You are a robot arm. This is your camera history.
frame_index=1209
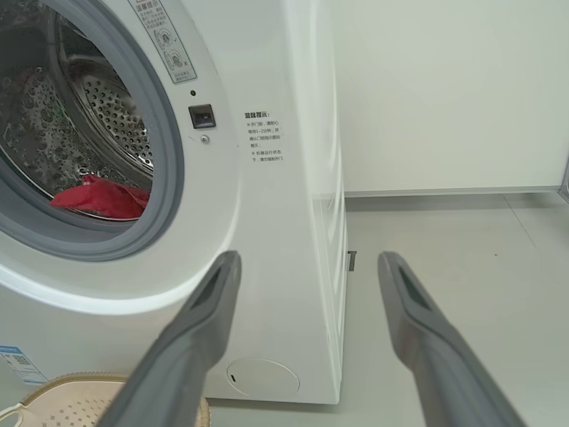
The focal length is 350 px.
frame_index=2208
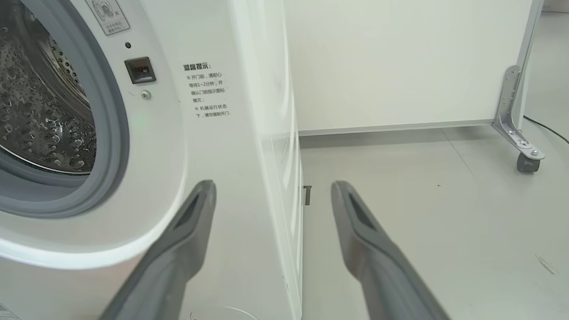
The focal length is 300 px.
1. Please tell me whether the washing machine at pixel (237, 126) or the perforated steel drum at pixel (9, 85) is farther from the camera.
It would be the perforated steel drum.
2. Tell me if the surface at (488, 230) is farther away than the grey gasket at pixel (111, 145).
yes
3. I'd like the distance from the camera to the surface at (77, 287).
Close to 15.9 inches.
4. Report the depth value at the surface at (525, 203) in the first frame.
Somewhere near 40.2 inches.
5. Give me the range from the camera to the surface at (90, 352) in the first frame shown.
The depth is 21.1 inches.
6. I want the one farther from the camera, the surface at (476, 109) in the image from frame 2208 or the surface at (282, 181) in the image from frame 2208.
Farther: the surface at (476, 109) in the image from frame 2208
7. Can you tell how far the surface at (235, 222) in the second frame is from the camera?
It's about 12.5 inches away.
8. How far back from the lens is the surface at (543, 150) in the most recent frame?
35.4 inches or so.
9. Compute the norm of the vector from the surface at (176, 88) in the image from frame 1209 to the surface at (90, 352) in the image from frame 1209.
I get 17.3 inches.
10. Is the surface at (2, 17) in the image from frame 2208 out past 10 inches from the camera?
yes
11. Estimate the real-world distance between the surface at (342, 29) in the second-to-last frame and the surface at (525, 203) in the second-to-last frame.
Just about 28.4 inches.
